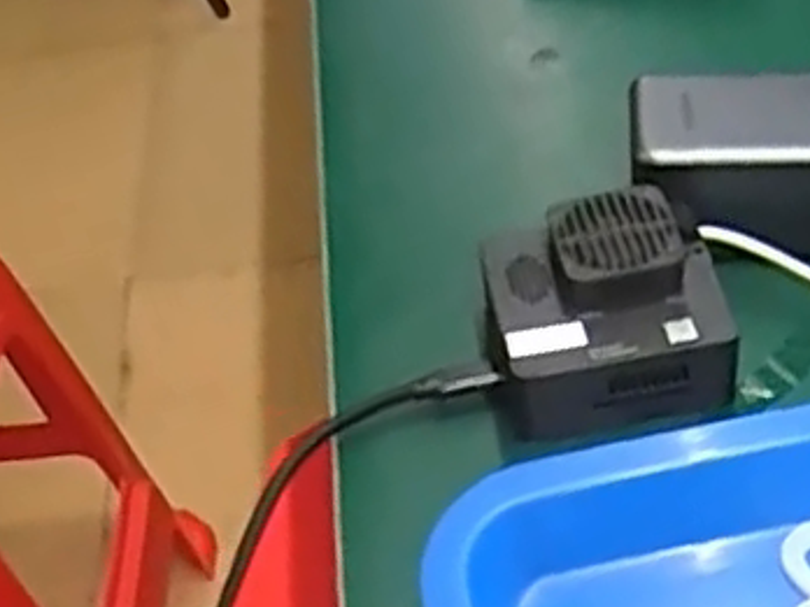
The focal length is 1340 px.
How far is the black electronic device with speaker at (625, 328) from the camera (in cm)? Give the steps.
Edge pixels: (484, 334), (738, 336)
True size ≈ 8.7 cm
Size in pixels = √((738 - 484)² + (336 - 334)²) = 254 px
Depth = focal length · true size / size in pixels = 1340 · 8.7 / 254 = 45.9 cm
